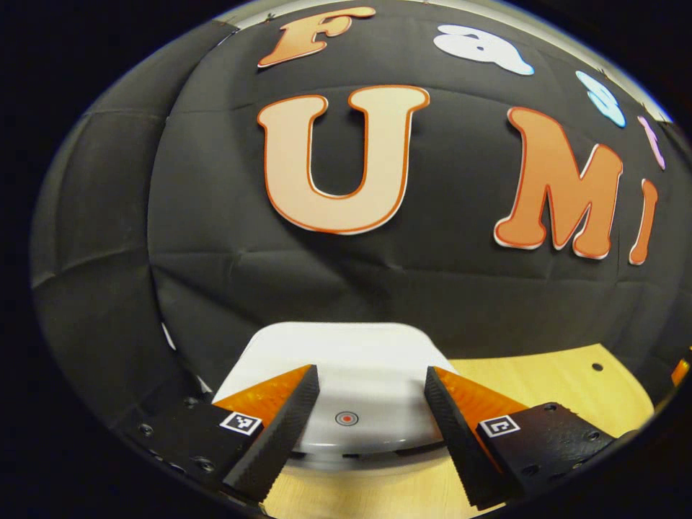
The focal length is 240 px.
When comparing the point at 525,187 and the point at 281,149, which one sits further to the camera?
the point at 281,149

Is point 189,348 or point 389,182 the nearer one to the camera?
point 389,182

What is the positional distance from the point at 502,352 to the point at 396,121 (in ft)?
2.314

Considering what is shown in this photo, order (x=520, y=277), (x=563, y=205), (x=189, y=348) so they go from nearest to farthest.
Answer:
1. (x=563, y=205)
2. (x=520, y=277)
3. (x=189, y=348)

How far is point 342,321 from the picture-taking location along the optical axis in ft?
1.779

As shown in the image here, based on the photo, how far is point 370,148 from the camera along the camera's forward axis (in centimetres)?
35.2

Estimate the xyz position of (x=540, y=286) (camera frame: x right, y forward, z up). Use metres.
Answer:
(0.435, 0.381, -0.069)

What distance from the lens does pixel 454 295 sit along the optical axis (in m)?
0.435

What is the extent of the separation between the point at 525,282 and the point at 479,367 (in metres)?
0.327

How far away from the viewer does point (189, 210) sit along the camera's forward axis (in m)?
0.451

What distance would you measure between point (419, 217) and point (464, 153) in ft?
0.514

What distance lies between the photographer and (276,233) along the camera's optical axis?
484mm

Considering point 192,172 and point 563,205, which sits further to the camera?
point 192,172

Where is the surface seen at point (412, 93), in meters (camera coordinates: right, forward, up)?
(0.102, 0.287, 0.328)

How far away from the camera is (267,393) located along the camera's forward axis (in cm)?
10.6

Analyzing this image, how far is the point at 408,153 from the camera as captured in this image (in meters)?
0.339

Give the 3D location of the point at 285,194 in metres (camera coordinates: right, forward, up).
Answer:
(-0.124, 0.439, 0.148)

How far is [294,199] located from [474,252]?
1.209 ft

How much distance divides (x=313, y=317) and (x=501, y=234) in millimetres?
470

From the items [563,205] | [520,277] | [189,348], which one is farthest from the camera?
[189,348]

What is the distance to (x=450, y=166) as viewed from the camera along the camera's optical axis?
0.332 m

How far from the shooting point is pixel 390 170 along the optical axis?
357 millimetres

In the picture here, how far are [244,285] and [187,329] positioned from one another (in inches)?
12.24
